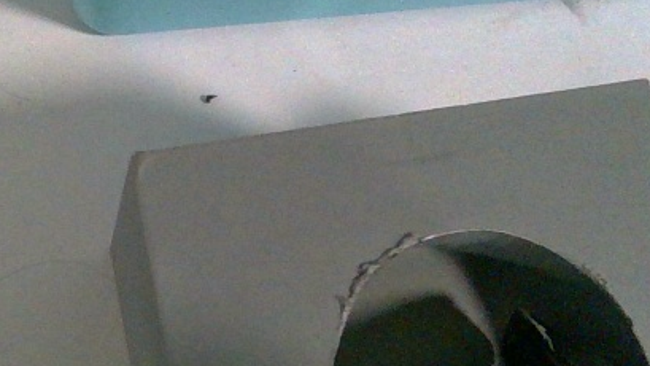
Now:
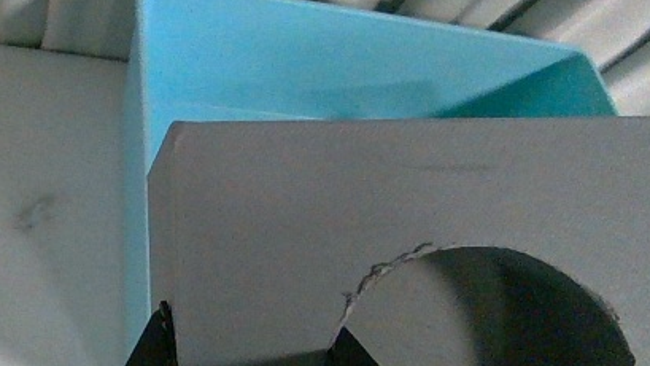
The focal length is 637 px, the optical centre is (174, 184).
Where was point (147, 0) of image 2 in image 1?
out of view
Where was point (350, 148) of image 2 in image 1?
moved
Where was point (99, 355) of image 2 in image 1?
out of view
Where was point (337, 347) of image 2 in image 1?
on the gripper
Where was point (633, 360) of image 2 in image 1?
moved
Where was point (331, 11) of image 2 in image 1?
out of view
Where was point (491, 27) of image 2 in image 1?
out of view
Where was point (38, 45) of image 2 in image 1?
out of view
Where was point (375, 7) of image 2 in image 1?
out of view
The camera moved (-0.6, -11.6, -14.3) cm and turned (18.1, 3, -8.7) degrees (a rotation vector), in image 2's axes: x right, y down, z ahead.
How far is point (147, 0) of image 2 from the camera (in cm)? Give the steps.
Same point in image 1: out of view, so can't triangulate
Estimated depth ≈ 36.1 cm
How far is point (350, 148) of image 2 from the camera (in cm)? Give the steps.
Same point in image 1: it moved, so can't triangulate
Estimated depth ≈ 9.1 cm
